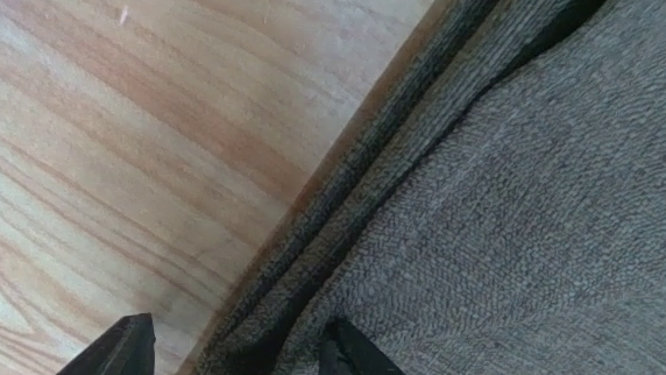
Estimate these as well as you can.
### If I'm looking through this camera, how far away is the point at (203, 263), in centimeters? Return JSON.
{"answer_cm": 14.9}

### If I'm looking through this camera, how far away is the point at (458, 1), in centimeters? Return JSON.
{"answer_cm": 14.2}

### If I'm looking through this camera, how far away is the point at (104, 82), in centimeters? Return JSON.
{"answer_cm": 13.3}

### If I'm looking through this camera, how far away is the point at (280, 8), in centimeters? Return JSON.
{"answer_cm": 13.6}

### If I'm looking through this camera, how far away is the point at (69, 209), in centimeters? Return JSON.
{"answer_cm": 13.9}

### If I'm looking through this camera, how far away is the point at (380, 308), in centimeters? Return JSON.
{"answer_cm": 15.9}

